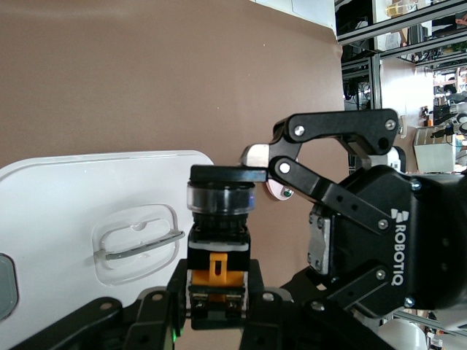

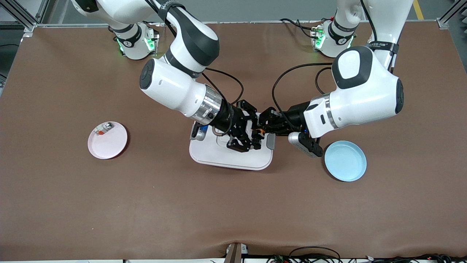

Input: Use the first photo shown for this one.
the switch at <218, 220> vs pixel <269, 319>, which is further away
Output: the switch at <218, 220>
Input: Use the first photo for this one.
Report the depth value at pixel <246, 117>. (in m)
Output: 0.779 m
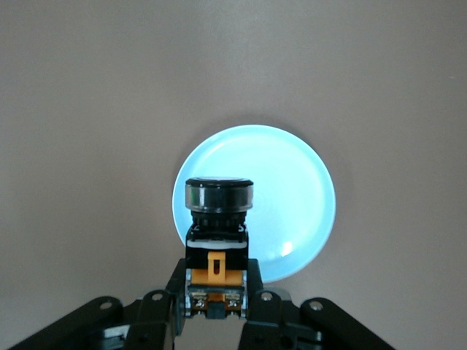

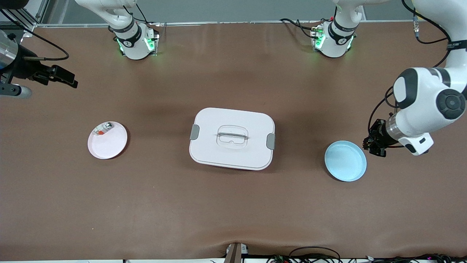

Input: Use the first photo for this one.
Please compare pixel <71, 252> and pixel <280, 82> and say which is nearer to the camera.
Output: pixel <71, 252>
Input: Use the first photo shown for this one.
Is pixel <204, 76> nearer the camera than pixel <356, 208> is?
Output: nope
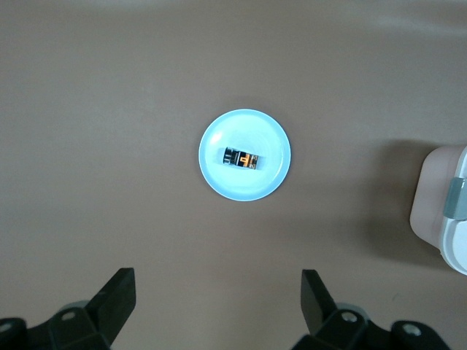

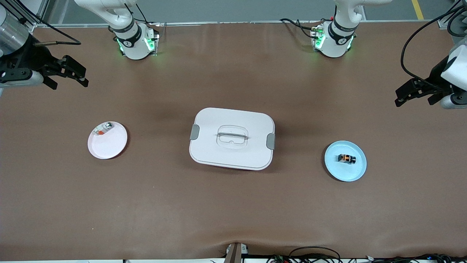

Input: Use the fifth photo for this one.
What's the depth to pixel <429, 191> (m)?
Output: 0.521 m
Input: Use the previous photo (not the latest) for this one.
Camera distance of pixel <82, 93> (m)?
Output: 0.586 m
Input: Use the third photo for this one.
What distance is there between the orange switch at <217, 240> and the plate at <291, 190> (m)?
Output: 0.209 m
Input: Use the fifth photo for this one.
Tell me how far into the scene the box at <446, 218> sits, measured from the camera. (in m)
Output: 0.440 m
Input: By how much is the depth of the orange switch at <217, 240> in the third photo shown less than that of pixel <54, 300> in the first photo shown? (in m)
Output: 0.164 m
